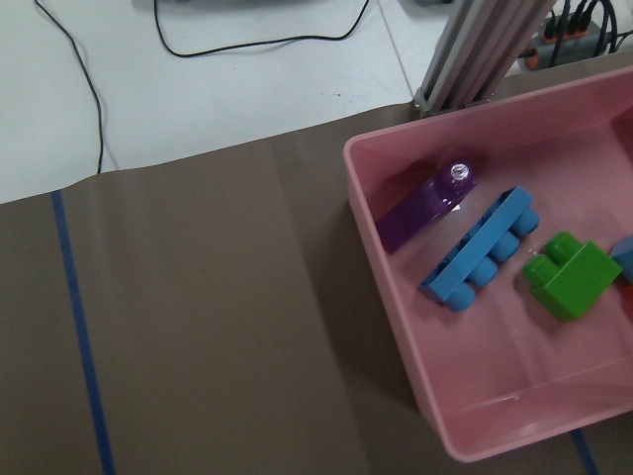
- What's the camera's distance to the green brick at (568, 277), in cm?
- I'd say 39.5 cm.
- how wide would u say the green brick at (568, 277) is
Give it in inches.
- Somewhere near 2.7 in.
